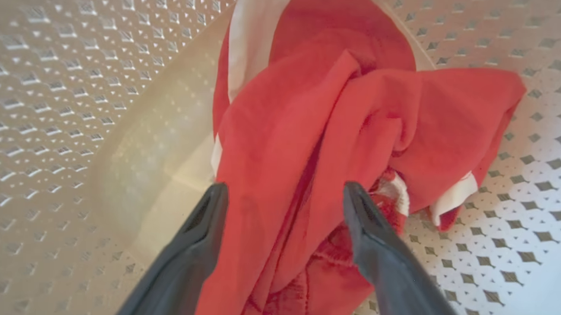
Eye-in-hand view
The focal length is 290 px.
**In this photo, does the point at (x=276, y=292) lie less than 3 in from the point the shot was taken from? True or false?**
false

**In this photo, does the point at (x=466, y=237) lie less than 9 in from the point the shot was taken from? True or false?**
true

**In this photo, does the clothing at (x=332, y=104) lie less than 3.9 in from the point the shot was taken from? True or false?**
false

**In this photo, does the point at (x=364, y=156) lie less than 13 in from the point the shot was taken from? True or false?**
true

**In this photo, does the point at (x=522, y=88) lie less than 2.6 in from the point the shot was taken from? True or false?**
false

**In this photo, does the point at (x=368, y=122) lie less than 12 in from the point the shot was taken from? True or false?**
true

